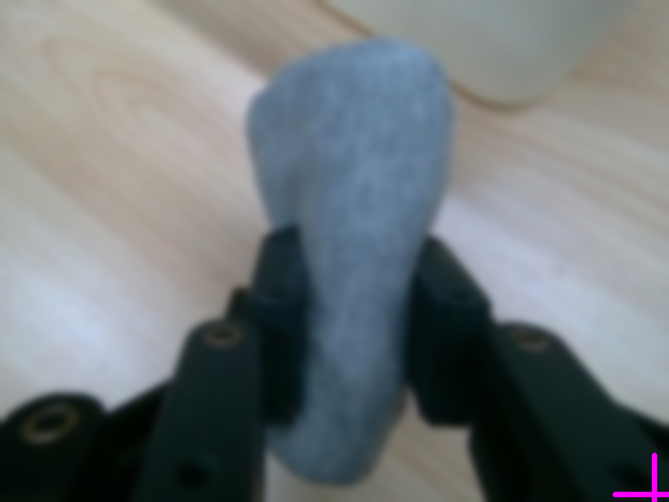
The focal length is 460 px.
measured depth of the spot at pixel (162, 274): 0.17 m.
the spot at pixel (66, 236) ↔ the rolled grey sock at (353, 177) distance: 0.14 m.
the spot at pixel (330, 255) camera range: 0.08 m.
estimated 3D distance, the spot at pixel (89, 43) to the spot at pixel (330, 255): 0.18 m.
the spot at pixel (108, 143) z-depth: 0.18 m.
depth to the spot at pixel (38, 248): 0.17 m.
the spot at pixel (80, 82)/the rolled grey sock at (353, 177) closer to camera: The rolled grey sock at (353, 177).
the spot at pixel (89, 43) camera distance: 0.19 m.
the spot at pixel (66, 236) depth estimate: 0.17 m.
